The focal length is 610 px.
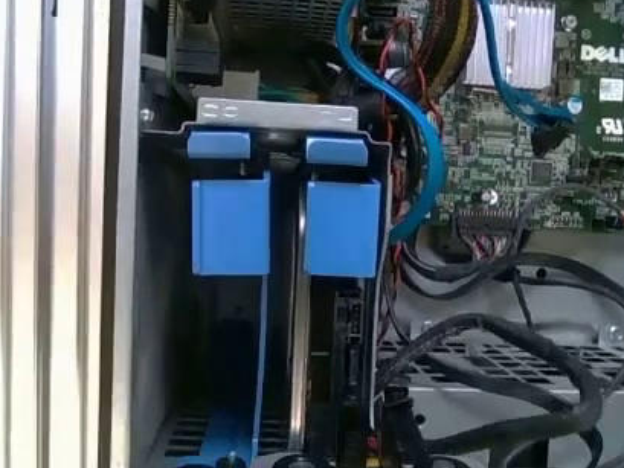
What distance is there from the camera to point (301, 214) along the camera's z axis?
0.174 metres

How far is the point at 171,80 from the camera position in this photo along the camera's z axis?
17.8 cm

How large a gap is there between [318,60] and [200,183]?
5.60 inches

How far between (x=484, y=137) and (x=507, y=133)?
1.2cm

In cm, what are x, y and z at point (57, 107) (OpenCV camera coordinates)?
(-13.0, -6.5, 30.8)

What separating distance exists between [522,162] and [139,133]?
21.9cm

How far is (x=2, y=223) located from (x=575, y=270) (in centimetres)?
30.1

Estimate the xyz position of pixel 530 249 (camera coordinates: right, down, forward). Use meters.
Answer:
(0.117, 0.008, 0.323)

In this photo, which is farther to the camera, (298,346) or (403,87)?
(403,87)

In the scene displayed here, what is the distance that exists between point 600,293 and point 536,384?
4.42 inches

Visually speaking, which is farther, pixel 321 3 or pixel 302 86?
pixel 302 86

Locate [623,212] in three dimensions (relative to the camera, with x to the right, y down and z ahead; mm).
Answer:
(156, -11, 302)

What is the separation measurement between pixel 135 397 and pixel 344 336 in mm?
60

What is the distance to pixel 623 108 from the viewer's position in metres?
0.316

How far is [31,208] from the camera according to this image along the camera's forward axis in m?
0.307

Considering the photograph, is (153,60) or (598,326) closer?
(153,60)

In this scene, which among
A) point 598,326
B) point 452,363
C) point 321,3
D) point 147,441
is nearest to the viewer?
point 147,441

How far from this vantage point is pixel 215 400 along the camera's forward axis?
270mm

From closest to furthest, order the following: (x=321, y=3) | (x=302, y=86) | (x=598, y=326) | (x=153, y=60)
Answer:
1. (x=153, y=60)
2. (x=321, y=3)
3. (x=302, y=86)
4. (x=598, y=326)

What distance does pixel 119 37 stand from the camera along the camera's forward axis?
0.150 metres

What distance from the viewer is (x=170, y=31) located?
0.175 meters

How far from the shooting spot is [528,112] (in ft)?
1.015

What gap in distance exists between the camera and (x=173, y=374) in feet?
0.802
